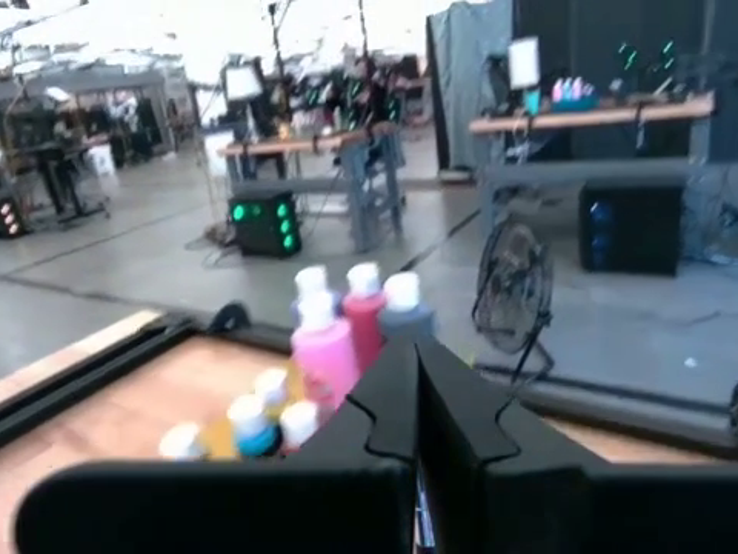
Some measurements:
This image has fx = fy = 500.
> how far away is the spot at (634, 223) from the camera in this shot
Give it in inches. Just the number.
101.1
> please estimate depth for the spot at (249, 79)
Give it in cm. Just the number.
370.6
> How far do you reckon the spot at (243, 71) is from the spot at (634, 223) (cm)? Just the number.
285.1
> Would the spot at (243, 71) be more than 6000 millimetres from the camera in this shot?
No
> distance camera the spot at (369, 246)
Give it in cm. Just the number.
370.5
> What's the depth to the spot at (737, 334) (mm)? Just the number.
2017
